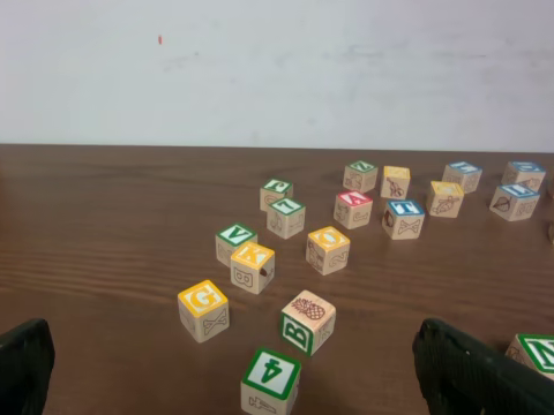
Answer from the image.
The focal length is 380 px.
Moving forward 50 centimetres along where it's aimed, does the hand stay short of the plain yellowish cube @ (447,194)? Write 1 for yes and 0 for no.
0
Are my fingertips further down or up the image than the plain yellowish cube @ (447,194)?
down
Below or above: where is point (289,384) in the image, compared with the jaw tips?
below
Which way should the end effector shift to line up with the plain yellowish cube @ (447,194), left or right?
right
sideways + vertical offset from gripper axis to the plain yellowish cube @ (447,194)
24.0 centimetres right / 9.5 centimetres down
